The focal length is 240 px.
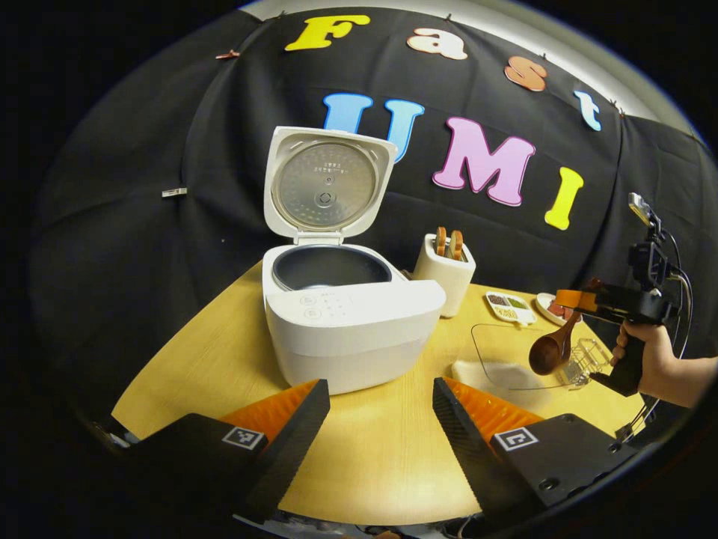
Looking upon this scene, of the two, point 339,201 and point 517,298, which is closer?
point 339,201

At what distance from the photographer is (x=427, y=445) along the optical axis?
244 mm

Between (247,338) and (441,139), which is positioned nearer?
(247,338)

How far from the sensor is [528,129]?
0.577m

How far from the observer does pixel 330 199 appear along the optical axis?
18.12 inches

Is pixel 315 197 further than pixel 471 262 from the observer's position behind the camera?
No

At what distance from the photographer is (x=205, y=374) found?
0.303m

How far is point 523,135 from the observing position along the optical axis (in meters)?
0.596

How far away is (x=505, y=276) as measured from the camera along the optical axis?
0.837 m

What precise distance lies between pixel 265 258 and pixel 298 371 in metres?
0.240

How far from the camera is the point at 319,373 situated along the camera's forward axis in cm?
26.8

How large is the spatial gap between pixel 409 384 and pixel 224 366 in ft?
1.065

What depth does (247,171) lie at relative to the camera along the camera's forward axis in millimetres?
710

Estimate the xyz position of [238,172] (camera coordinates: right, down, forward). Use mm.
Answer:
(-437, -390, 712)

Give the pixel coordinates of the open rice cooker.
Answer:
(347,315)

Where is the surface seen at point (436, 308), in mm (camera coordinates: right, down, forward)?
(97, 56, 285)

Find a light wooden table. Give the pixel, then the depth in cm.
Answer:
[378, 449], 23.7 cm

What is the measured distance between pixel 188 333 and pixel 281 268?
25.7cm

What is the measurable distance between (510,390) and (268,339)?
0.478 m
